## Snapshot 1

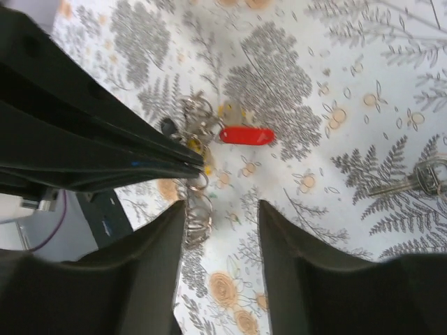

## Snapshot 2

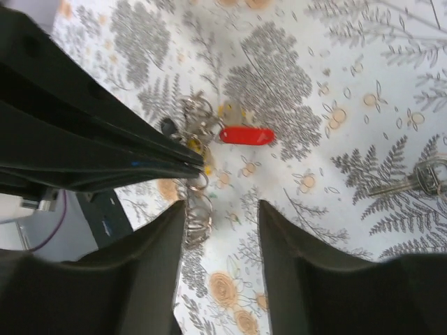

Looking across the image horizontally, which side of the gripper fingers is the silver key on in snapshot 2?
right
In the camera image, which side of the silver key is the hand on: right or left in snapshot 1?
left
